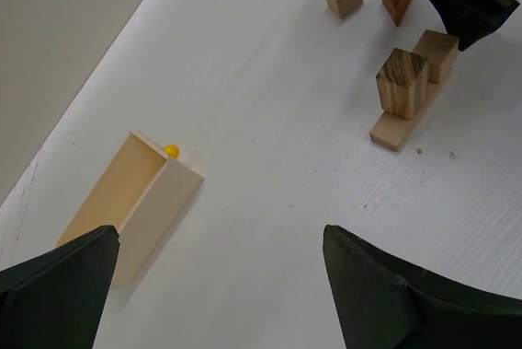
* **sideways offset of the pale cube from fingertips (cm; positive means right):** +18.7
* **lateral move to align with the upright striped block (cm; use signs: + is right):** +14.4
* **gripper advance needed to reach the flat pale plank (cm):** 18.4
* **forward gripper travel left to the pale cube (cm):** 20.9
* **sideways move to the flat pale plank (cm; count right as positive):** +16.8
